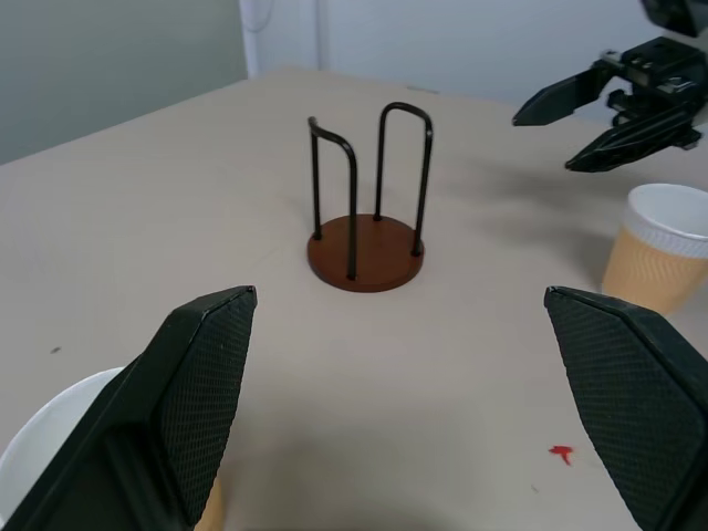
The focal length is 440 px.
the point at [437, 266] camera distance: 371 mm
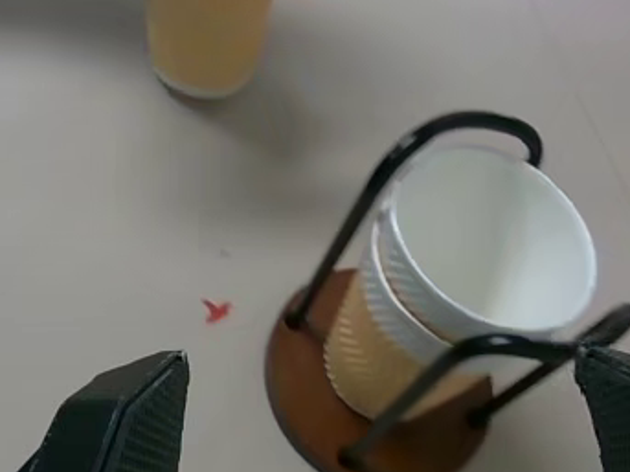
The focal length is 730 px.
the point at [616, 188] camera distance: 443 mm
